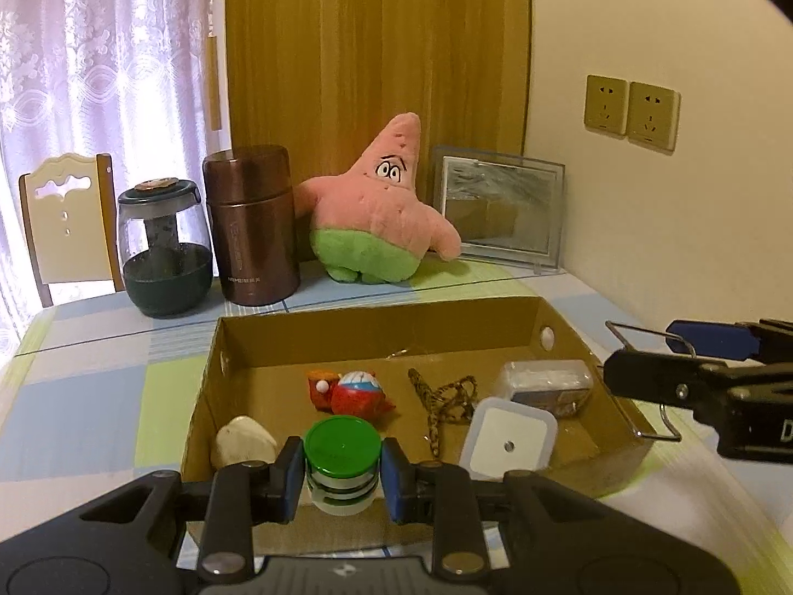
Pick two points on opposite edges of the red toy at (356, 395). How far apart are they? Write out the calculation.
Actual span: about 6.5 cm
Opposite edges: (310, 395), (385, 396)
Span in the image = sqrt((385 - 310)^2 + (396 - 395)^2) = 75 px
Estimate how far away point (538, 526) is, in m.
0.067
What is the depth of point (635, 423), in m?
0.254
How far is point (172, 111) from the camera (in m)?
1.082
